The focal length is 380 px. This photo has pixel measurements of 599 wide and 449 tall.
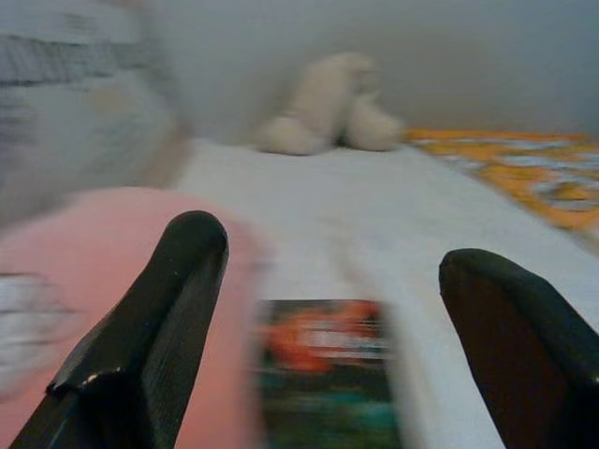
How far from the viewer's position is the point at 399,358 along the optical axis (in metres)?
0.40

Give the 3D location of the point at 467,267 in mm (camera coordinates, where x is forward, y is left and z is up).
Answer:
(90, -39, -10)

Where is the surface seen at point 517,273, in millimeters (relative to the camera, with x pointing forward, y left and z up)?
(80, -46, -10)

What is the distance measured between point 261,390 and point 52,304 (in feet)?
0.64

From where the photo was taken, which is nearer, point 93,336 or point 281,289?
point 93,336

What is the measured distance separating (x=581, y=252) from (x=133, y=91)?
95.0cm

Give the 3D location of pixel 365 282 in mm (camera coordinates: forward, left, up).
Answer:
(527, -87, -80)

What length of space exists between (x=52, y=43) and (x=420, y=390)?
0.65m

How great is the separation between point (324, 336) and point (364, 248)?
0.770ft

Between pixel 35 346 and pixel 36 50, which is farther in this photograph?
pixel 36 50

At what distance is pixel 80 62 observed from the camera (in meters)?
0.61

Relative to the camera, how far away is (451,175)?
1.01 metres

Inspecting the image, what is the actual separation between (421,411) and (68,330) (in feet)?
0.96

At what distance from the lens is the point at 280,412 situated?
0.33 metres

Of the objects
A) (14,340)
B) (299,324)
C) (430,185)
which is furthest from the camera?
(430,185)

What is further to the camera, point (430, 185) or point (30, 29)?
point (430, 185)

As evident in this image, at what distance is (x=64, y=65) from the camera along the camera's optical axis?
55.4 centimetres

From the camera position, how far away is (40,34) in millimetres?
509

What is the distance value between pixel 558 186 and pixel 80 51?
3.486 feet

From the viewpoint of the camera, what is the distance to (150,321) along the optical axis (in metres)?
0.06

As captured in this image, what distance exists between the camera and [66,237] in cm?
28.2

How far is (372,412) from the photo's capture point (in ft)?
1.09

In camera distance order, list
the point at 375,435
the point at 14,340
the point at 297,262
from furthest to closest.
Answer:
the point at 297,262, the point at 375,435, the point at 14,340
